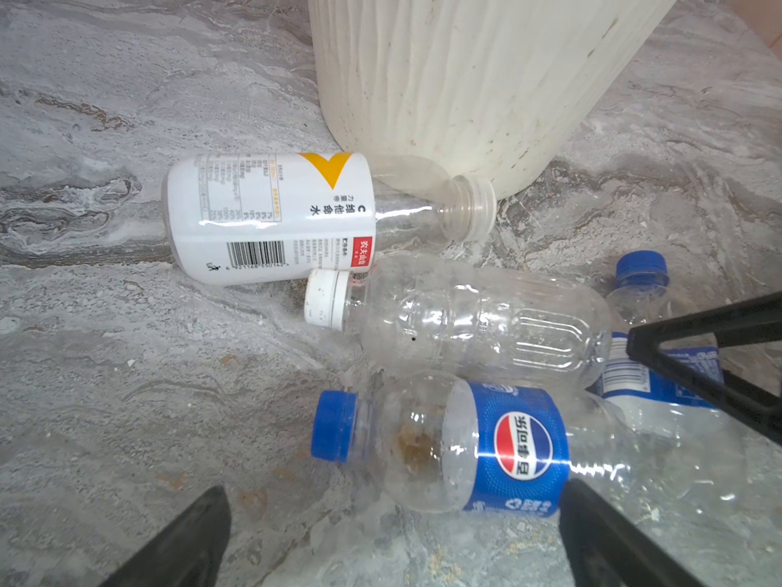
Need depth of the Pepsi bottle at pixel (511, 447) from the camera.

14.5 cm.

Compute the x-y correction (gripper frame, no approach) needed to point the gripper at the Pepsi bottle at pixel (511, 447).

Right: 5.2 cm and down: 2.7 cm.

